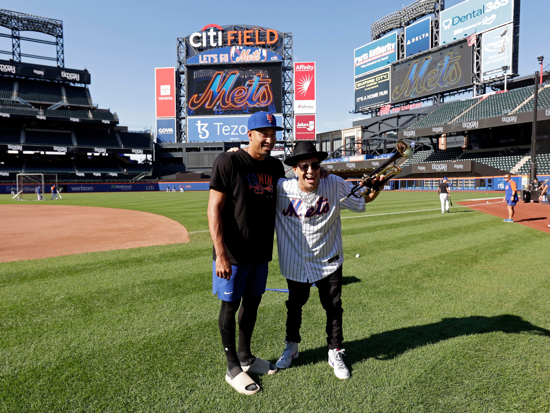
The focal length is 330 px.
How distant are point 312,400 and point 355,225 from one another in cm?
920

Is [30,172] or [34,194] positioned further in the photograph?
[30,172]

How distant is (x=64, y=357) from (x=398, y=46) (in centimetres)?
6229

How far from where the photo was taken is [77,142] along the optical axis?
166 ft

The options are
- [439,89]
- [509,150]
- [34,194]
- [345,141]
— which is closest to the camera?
[34,194]

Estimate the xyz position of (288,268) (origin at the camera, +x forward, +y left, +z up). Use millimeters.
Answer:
(3003, -121, -569)

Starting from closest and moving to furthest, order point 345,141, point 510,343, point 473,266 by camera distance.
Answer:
point 510,343
point 473,266
point 345,141

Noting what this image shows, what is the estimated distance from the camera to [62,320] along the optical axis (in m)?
3.81

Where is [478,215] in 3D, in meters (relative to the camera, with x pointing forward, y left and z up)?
(13.79, -8.47, -0.38)

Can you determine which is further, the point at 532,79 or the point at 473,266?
the point at 532,79

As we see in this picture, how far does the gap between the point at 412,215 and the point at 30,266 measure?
13.0 meters

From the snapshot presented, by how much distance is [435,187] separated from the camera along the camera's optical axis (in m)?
39.3

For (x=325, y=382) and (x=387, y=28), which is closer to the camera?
(x=325, y=382)

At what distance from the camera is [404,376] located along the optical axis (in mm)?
2824

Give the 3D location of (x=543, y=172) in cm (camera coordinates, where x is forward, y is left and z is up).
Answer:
(3190, -2568, 325)

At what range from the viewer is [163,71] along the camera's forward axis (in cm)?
5832

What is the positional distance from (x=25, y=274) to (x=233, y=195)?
5.29m

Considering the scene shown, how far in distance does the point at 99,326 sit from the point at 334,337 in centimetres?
264

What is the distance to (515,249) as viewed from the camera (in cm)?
765

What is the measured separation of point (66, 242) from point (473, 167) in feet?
136

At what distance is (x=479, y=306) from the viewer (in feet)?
14.5

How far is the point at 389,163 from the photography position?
9.58ft

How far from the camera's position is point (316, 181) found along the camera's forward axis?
287cm
